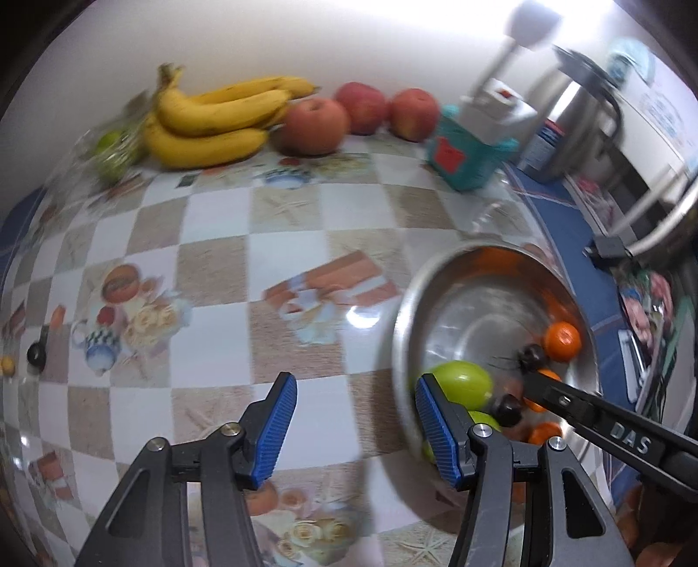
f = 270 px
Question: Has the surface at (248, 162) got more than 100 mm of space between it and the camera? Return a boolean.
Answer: true

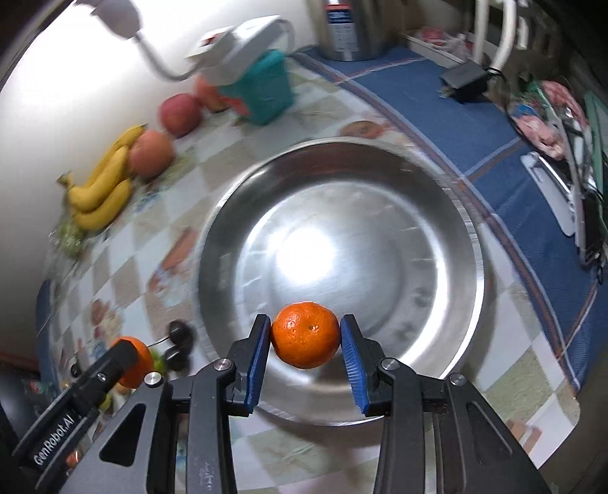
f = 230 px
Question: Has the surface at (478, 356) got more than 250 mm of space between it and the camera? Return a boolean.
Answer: false

